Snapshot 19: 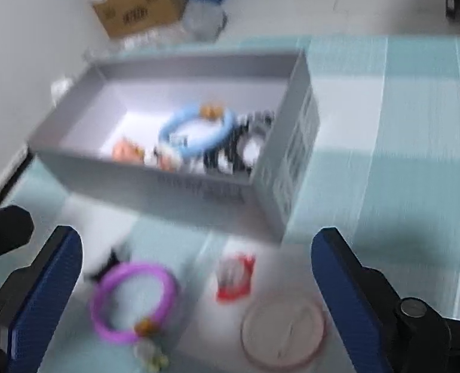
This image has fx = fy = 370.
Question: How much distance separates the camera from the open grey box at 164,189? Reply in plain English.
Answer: The open grey box at 164,189 sits 19.5 cm from the camera.

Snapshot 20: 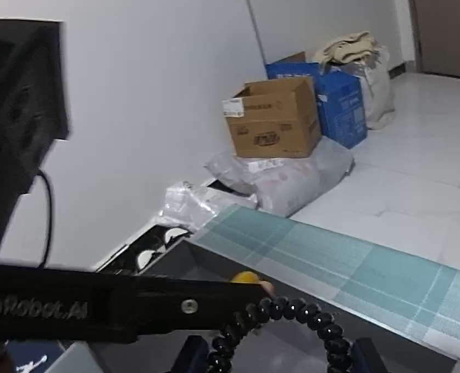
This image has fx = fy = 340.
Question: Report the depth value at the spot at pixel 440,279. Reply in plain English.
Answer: The spot at pixel 440,279 appears at a camera distance of 19.7 cm.

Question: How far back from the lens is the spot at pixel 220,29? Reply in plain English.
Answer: Measured from the camera, the spot at pixel 220,29 is 110.0 cm away.

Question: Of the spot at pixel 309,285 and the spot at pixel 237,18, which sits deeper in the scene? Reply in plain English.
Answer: In this photo, of the spot at pixel 309,285 and the spot at pixel 237,18, the more distant one is the spot at pixel 237,18.

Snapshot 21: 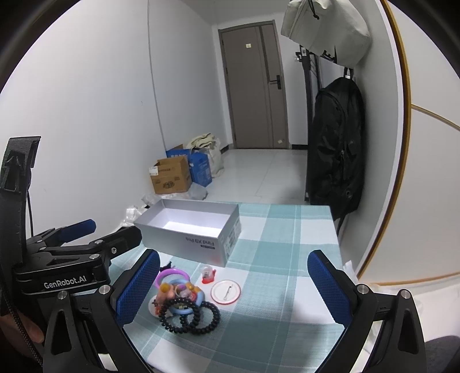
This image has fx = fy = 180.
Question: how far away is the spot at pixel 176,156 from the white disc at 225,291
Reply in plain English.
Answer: Measured point to point, the white disc at 225,291 and the spot at pixel 176,156 are 132.4 cm apart.

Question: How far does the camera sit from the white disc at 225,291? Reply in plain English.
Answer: The camera's distance to the white disc at 225,291 comes out to 22.1 cm.

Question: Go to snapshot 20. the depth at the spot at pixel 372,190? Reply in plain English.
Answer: The camera depth at the spot at pixel 372,190 is 101.9 cm.

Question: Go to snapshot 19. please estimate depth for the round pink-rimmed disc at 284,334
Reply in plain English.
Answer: The range from the camera to the round pink-rimmed disc at 284,334 is 16.8 cm.

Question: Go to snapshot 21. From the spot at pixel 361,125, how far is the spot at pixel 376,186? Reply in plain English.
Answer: The estimated distance from the spot at pixel 376,186 to the spot at pixel 361,125 is 17.4 cm.

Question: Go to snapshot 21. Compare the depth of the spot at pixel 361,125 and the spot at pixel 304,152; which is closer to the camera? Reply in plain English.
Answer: Between the spot at pixel 361,125 and the spot at pixel 304,152, the lens is nearest to the spot at pixel 361,125.

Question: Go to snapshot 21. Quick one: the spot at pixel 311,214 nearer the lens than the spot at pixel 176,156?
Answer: yes

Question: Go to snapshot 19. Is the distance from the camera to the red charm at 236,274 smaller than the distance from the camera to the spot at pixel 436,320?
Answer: no

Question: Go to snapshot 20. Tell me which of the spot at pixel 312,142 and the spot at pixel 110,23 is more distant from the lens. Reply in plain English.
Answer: From the camera's viewpoint, the farther of the spot at pixel 312,142 and the spot at pixel 110,23 is the spot at pixel 312,142.

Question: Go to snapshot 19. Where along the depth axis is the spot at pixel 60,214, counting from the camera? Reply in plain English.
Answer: Relative to the camera, the spot at pixel 60,214 sits at a depth of 26.9 cm.

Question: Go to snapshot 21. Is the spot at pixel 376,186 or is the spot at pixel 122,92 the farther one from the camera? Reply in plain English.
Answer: Depth comparison of the spot at pixel 376,186 and the spot at pixel 122,92: the farther is the spot at pixel 122,92.

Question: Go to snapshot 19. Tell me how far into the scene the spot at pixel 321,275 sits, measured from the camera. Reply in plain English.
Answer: The spot at pixel 321,275 sits 10.5 cm from the camera.

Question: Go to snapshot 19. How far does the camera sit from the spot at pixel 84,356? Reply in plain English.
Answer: The camera depth at the spot at pixel 84,356 is 19.0 cm.

